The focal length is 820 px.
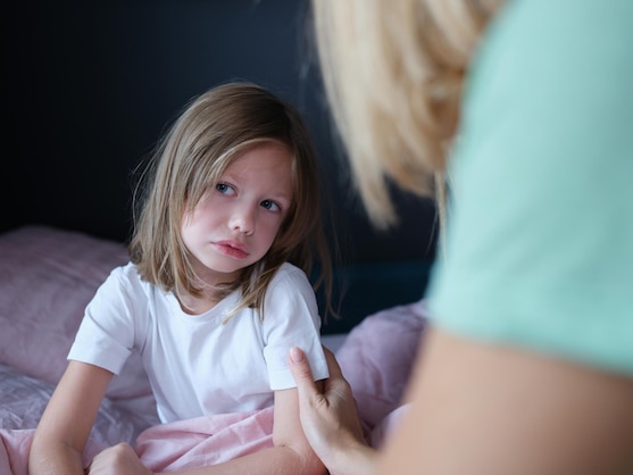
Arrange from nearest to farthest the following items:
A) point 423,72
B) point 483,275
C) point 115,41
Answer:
point 483,275 → point 423,72 → point 115,41

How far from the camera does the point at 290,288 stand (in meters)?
1.21

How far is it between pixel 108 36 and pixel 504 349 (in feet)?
7.20

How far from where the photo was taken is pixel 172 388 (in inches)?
51.0

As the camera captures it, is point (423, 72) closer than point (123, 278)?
Yes

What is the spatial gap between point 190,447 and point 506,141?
3.07 ft

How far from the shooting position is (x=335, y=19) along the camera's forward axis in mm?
472

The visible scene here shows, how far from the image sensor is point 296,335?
1176 mm

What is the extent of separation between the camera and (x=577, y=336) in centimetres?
34

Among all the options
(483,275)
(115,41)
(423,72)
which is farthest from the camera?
(115,41)

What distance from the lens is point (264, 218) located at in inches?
46.8

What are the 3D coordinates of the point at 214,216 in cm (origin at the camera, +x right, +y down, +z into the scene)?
(-15, -3, 118)

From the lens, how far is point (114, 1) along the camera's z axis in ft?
7.64

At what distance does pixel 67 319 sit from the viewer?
1.73 m

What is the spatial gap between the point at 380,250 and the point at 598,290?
7.35 ft

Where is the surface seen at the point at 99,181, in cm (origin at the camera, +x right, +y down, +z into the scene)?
(-65, -17, 244)

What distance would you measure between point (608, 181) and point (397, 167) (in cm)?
17

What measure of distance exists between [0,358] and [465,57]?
4.77 feet

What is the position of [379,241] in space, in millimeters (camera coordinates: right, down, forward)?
(196, 13, 2574)

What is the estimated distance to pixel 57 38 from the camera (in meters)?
2.32

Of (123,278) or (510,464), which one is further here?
(123,278)

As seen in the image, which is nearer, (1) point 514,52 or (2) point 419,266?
(1) point 514,52

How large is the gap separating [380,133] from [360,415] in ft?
3.28
